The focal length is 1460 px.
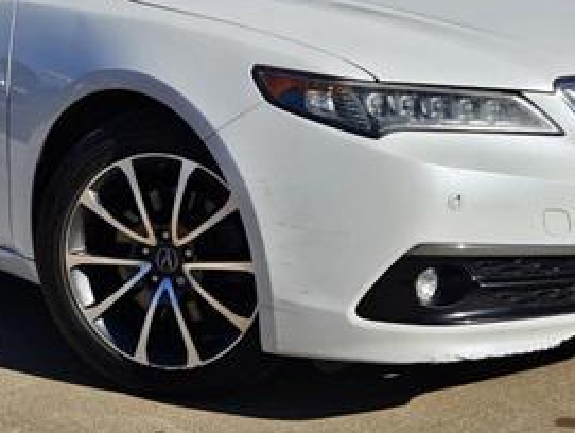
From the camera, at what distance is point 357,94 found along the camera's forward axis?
11.6ft

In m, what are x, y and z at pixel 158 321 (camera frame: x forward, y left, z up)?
(4.00, 0.35, -0.29)

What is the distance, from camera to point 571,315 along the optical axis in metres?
3.67

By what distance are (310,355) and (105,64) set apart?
3.15ft

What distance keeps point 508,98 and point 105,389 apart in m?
1.43

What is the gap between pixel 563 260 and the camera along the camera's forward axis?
3633 millimetres

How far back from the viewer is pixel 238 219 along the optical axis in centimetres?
378

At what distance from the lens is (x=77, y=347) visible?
4.12 metres

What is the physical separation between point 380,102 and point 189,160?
0.56 m

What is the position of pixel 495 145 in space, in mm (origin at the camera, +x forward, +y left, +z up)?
(3529, -497, 171)

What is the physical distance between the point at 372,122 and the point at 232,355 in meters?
0.76

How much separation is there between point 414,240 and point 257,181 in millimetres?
420

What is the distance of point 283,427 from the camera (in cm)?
386

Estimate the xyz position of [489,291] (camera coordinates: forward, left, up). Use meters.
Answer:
(3.61, -0.49, -0.18)

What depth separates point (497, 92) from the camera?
3.56 m

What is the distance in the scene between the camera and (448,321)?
141 inches

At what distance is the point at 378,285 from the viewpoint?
11.7 ft

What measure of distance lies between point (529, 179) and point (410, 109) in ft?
1.07
